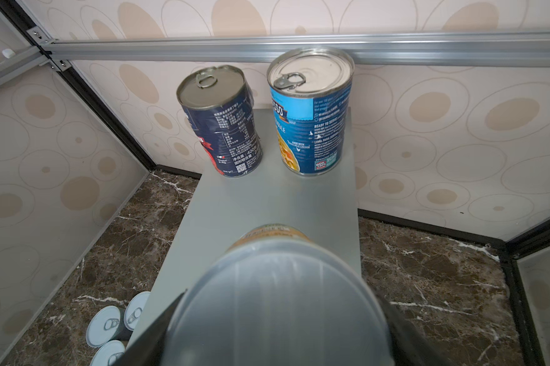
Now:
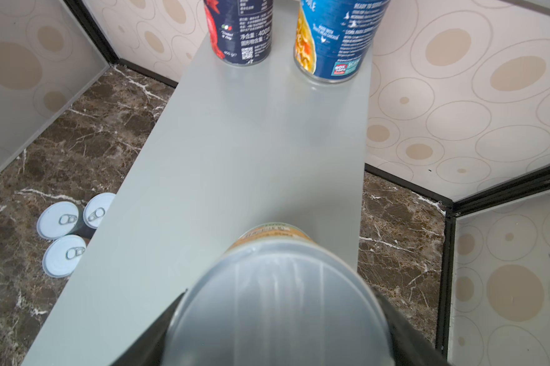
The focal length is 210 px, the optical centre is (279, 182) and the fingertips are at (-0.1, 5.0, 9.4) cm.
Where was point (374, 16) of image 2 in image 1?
[334, 126]
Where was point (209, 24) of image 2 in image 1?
[208, 155]
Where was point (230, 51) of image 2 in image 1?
[227, 170]
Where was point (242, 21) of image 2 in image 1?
[231, 151]
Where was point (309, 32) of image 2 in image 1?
[286, 145]
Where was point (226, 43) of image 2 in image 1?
[223, 165]
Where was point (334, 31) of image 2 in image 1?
[305, 143]
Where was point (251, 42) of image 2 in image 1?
[243, 160]
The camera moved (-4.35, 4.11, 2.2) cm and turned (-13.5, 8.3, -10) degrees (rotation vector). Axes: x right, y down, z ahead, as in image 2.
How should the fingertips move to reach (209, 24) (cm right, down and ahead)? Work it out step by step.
In image 1: (208, 155)
Lens distortion: small, but non-square pixels can throw off triangulation
Estimated depth ≈ 21.2 cm
Right of the camera ≈ -7.2 cm
Down from the camera ≈ -15.0 cm
From the fingertips = (right, down, depth) - fingertips = (-7.2, -15.0, 21.2) - (-0.1, 5.0, 9.4) = (-7.1, -20.0, 11.8) cm
Between the fingers? no
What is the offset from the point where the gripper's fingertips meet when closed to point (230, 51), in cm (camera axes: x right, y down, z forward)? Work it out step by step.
In image 1: (227, 170)
Lens distortion: small, but non-square pixels can throw off triangulation
Estimated depth ≈ 22.5 cm
Right of the camera ≈ -5.4 cm
Down from the camera ≈ -13.2 cm
From the fingertips = (right, down, depth) - fingertips = (-5.4, -13.2, 22.5) - (-0.1, 5.0, 9.4) = (-5.3, -18.2, 13.1) cm
Between the fingers? no
